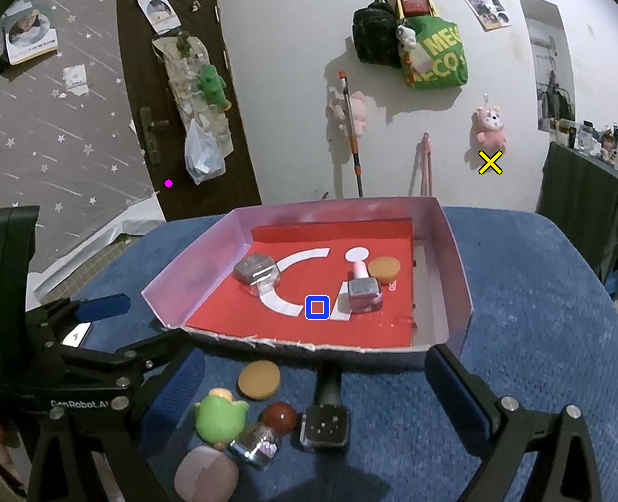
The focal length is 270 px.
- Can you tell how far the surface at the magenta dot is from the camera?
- roughly 101.1 centimeters
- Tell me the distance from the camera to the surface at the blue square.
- roughly 28.9 centimeters
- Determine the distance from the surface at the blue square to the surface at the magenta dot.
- roughly 101.0 centimeters
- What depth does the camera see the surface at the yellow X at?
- roughly 117.1 centimeters
